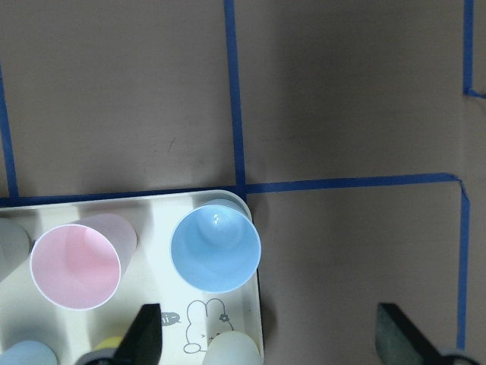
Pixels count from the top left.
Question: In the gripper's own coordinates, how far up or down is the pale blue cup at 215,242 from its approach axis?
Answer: 3.1 centimeters down.

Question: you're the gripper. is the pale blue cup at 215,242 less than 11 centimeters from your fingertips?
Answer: No.

